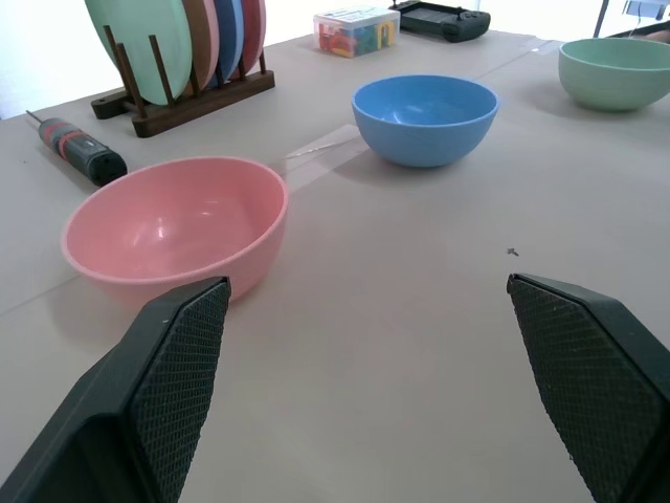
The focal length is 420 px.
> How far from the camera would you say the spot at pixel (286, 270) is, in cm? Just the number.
27.6
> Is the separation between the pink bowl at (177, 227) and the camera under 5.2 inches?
No
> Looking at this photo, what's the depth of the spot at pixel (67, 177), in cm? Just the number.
39.3
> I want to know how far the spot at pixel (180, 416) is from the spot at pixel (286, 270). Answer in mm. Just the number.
205
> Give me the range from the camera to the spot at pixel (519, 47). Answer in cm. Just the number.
67.8
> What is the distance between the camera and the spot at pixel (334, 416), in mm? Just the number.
198
